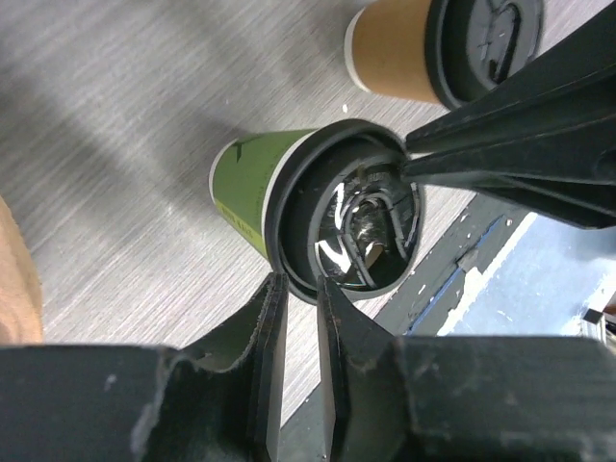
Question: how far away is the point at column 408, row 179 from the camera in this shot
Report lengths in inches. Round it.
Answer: 6

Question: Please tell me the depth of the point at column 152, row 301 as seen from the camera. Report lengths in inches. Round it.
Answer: 10

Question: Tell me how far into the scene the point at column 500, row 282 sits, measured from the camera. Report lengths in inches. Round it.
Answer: 20

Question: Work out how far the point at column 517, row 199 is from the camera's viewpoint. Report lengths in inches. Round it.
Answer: 6

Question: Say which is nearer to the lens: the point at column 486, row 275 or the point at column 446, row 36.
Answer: point at column 446, row 36

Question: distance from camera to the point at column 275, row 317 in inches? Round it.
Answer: 4

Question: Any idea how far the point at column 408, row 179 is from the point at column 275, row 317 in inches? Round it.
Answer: 4

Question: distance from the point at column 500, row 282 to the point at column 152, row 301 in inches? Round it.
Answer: 18

